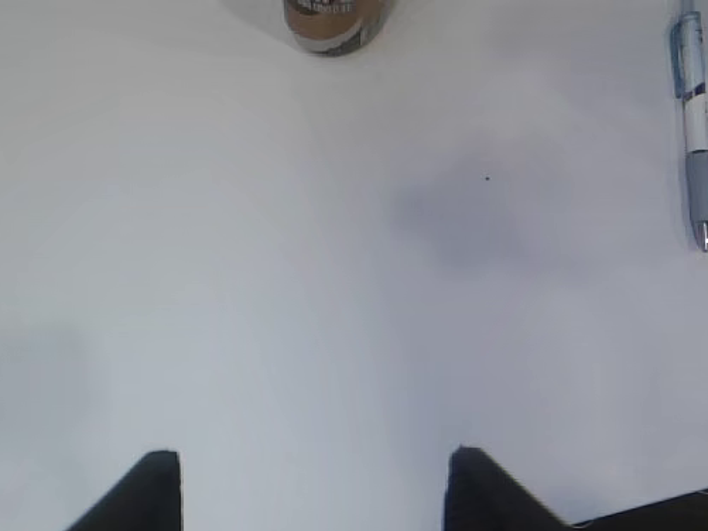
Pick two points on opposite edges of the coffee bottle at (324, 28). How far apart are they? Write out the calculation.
True size ≈ 5.0 cm
Opposite edges: (291, 28), (378, 28)
Size in pixels = 378 - 291 = 87 px
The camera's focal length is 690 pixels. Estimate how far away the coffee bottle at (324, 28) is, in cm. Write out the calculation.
Depth = focal length * true size / size in pixels = 690 * 5.0 / 87 = 39.7 cm
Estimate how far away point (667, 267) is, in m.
0.38
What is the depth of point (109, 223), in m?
0.40
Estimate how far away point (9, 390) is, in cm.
38.8
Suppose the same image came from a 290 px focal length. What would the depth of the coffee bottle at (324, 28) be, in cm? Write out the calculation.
Depth = focal length * true size / size in pixels = 290 * 5.0 / 87 = 16.7 cm
